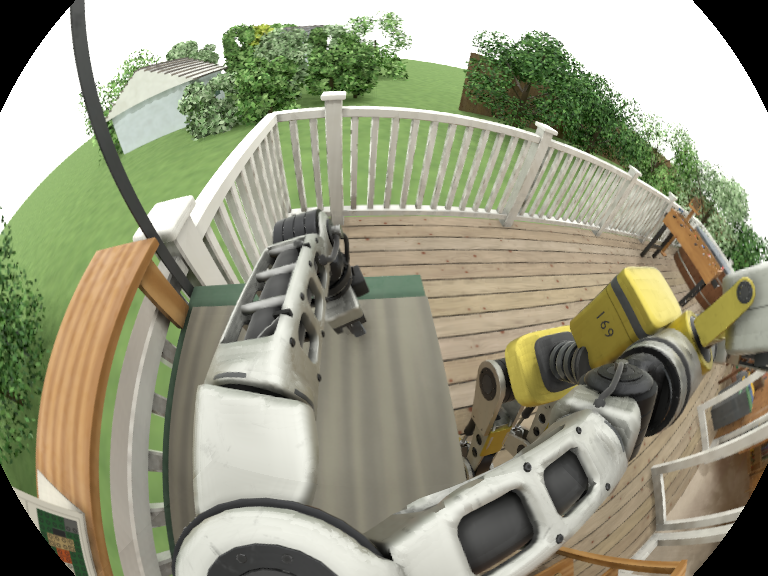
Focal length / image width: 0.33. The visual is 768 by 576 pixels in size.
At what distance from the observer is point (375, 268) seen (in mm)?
1686

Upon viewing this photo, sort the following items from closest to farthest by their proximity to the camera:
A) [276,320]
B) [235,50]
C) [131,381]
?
[276,320] < [131,381] < [235,50]

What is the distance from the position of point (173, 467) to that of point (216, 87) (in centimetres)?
784.2

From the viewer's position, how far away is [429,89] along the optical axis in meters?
9.363

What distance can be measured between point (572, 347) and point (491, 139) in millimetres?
6576

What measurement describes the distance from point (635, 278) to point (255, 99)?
23.619 ft

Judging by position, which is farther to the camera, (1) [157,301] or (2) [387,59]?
(2) [387,59]

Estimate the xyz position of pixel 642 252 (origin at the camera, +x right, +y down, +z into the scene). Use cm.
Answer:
(365.8, -50.2, 223.9)

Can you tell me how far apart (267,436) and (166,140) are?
981.2 centimetres

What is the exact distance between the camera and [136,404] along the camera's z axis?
0.888 ft

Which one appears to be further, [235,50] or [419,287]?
[235,50]

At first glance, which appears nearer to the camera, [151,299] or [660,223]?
[151,299]

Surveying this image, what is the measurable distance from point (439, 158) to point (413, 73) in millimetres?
17864

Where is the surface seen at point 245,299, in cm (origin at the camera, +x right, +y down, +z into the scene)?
(-10.2, 0.8, 16.8)

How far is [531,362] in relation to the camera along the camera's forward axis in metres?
0.471

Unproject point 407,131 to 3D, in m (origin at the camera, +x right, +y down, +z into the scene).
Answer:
(0.506, -3.371, 4.754)

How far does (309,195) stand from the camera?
2.996 meters

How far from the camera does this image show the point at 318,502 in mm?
283

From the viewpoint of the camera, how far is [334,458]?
0.331 metres

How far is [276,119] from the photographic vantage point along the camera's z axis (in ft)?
3.865

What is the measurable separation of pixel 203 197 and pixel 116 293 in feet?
1.556

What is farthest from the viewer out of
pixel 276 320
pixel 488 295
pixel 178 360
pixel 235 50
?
pixel 235 50

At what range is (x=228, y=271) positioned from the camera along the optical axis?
2.556ft
